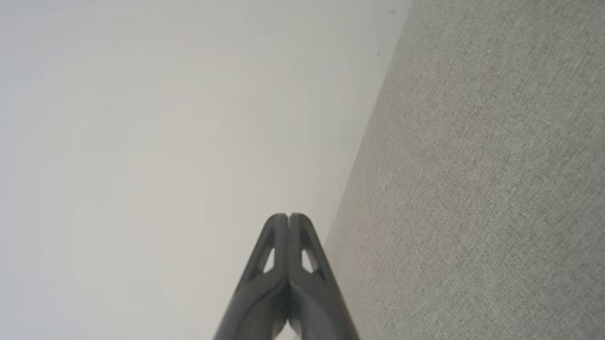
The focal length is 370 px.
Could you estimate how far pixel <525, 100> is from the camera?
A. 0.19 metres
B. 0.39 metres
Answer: A
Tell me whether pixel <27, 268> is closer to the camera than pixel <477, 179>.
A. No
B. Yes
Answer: A
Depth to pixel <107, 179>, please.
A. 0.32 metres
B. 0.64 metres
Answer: B
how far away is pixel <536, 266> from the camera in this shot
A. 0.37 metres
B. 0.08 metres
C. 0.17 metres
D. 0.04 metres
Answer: C
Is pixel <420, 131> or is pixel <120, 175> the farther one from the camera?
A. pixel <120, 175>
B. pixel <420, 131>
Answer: A
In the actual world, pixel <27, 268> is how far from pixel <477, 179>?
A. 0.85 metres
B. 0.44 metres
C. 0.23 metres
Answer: A
